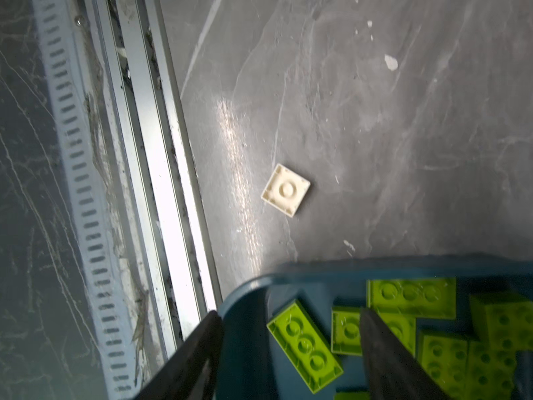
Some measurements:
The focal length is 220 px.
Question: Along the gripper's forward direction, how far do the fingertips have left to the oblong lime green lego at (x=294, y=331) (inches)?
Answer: The along-axis distance from the fingertips to the oblong lime green lego at (x=294, y=331) works out to 2.3 in.

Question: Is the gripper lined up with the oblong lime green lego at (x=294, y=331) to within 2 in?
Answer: No

